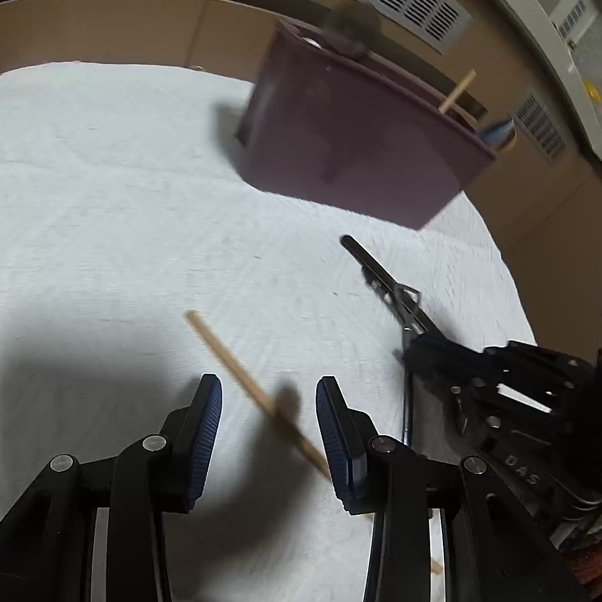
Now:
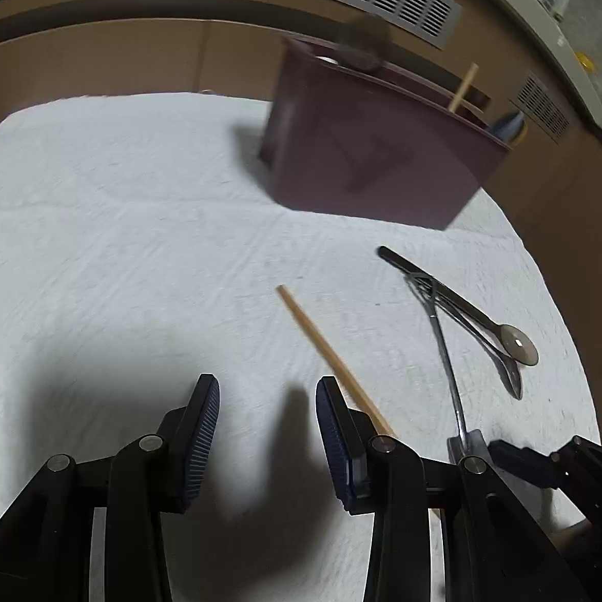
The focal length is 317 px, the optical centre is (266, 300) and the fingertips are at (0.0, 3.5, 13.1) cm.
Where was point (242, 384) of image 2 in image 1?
[182, 357]
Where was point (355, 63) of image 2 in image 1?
[339, 48]
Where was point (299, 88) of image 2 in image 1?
[281, 69]
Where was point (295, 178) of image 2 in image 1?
[267, 159]
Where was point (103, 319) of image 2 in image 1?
[54, 279]
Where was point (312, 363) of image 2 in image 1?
[257, 343]
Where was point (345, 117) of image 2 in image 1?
[322, 101]
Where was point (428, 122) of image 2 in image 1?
[415, 119]
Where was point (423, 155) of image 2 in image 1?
[404, 151]
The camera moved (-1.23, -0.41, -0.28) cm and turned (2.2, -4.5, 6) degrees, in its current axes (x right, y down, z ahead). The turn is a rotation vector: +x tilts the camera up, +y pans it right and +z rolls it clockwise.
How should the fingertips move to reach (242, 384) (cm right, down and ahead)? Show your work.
In image 1: (182, 357)
Lens distortion: small
With the camera's turn undone = (182, 357) rotated by (-2.2, 4.5, -6) degrees = (214, 376)
Disparity in x = 214 - 242 = -28 px
Pixels from centre = 214 - 266 = -52 px
Depth = (focal length × move right - pixels from centre × move ahead) / disparity = (317 × (-1.23) - (-52) × (-0.28)) / (-28) = (-389.91 - 14.56) / (-28) = -404.47 / (-28) = 14.4 cm
Right of the camera = (x - centre x) × depth / focal length = (242 - 266) × 14.4 / 317 = -1.1 cm
Down from the camera = (y - centre y) × depth / focal length = (384 - 300) × 14.4 / 317 = 3.8 cm
From the fingertips = (right, down, depth) - fingertips = (-1.1, 3.8, 14.4) - (0.0, 3.5, 13.1) = (-1.1, 0.3, 1.3) cm
Is that point where the fingertips would close? maybe
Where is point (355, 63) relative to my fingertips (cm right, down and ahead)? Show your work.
In image 1: (339, 48)
Lens distortion: too large to triangulate
Depth ≈ 12.4 cm
Right of the camera ≈ 4.5 cm
Down from the camera ≈ -12.1 cm
From the fingertips = (right, down, depth) - fingertips = (4.5, -12.1, 12.4) - (0.0, 3.5, 13.1) = (4.5, -15.6, -0.7) cm
Is that point where the fingertips would close? no
